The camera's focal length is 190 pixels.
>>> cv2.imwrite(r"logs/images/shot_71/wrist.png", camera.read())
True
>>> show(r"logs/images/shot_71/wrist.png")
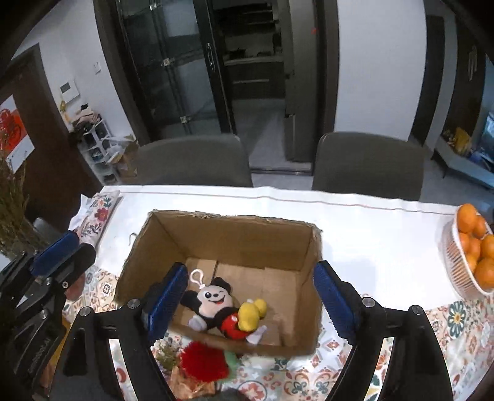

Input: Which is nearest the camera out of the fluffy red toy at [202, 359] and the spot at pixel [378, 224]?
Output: The fluffy red toy at [202, 359]
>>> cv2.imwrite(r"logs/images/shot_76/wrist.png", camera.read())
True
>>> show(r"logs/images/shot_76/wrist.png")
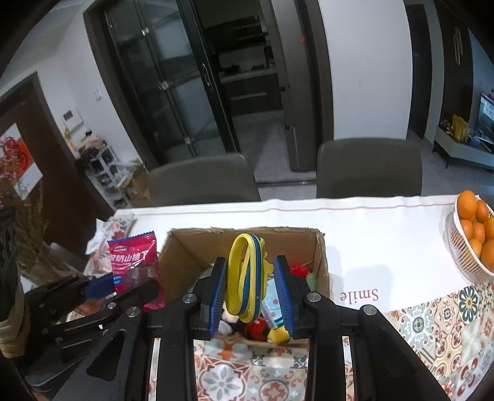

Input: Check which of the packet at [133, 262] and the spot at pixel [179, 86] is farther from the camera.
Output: The spot at pixel [179, 86]
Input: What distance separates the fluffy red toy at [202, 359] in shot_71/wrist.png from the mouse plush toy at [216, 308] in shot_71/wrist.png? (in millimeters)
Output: 83 mm
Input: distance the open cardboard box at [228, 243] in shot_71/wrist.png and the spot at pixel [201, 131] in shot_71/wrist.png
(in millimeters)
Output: 1379 mm
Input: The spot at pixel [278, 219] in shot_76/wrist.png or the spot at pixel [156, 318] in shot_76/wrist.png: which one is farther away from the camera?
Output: The spot at pixel [278, 219] in shot_76/wrist.png
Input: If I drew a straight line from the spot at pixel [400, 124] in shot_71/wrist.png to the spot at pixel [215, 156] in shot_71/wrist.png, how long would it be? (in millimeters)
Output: 1251 mm
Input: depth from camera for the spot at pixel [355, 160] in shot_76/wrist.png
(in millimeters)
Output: 448 mm
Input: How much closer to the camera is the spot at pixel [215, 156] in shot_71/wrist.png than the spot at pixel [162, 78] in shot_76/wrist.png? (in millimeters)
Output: 550 mm
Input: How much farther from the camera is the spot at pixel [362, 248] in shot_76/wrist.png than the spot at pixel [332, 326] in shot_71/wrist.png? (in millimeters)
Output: 95 mm
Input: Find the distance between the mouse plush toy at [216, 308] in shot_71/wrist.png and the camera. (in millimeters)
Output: 245 mm
